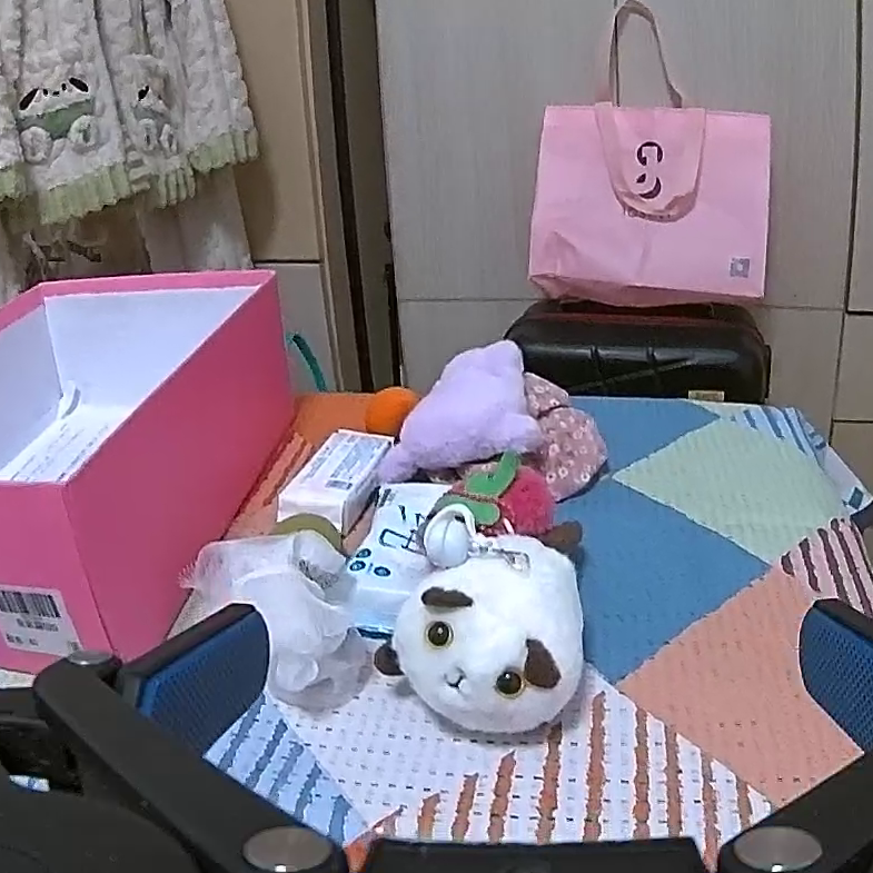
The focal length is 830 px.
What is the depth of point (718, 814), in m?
0.27
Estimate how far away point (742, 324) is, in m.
1.09
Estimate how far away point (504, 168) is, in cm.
116.8
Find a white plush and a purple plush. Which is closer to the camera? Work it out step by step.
White plush: pixel (503, 614), depth ≈ 29.5 cm
Purple plush: pixel (473, 413), depth ≈ 46.2 cm
Depths: 29.5 < 46.2
Answer: white plush
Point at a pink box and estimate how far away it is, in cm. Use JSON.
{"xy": [89, 393], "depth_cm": 57.5}
